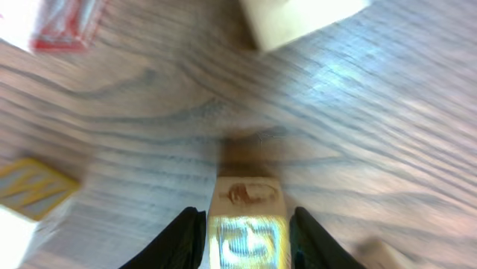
lateral and vertical gripper move to the number block seen at (249, 245)	0.5 cm to the right; 0.3 cm down
